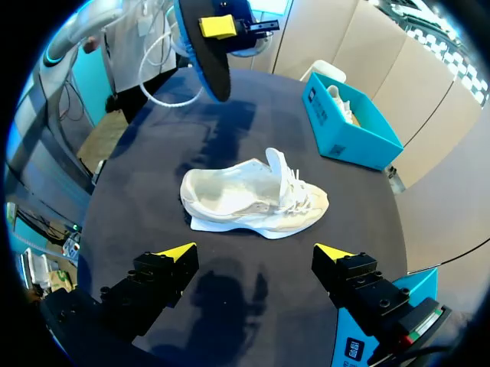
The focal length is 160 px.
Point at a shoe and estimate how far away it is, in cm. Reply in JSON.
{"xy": [268, 187], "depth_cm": 27.5}
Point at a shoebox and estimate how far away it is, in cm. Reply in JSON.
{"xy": [370, 144], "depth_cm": 38.1}
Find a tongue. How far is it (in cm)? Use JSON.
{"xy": [276, 160], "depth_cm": 20.2}
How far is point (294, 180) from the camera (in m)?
0.270
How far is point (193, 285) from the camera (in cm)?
24.1
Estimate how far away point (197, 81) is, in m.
0.575
